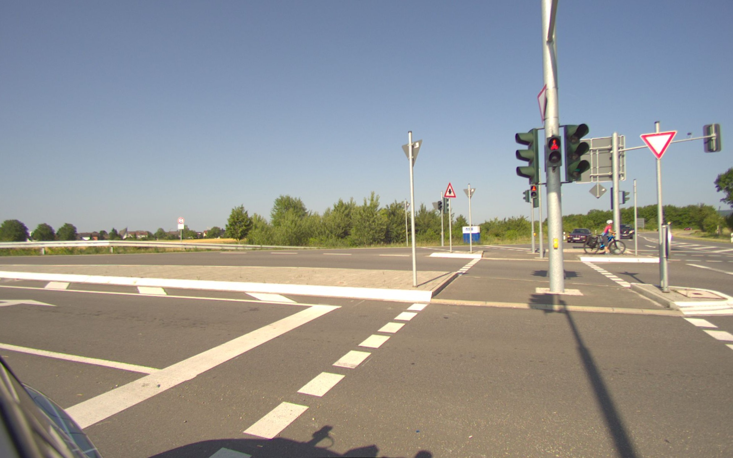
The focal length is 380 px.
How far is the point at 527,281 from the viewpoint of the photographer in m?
9.62

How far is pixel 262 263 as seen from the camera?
15.9 m

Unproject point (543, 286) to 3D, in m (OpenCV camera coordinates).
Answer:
(4.15, 1.31, 8.67)

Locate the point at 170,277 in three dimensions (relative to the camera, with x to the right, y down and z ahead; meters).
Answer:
(-5.23, 1.34, 10.49)

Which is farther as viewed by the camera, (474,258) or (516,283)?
(474,258)

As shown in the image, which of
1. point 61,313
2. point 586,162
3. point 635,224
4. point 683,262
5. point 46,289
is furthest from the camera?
point 635,224

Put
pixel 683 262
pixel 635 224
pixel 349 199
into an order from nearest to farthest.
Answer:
pixel 683 262
pixel 635 224
pixel 349 199

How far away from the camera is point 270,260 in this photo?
17132 millimetres

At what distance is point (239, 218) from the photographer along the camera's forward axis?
126ft

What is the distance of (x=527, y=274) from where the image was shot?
11508 mm

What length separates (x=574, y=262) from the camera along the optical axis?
51.0 feet

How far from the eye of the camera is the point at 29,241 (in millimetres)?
21743

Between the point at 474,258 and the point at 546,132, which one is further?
the point at 474,258

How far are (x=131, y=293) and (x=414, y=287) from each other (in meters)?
6.61

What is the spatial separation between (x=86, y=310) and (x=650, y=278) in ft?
43.5

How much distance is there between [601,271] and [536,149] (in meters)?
6.19

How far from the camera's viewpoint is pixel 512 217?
213 feet

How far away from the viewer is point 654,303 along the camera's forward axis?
21.7 ft

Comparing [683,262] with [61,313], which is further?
[683,262]

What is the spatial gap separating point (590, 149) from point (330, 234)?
33.7m

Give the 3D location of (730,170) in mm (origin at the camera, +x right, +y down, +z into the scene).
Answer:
(55062, -8290, 56811)

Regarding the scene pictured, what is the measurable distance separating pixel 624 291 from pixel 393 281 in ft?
15.7

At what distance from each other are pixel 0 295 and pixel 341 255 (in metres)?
12.8
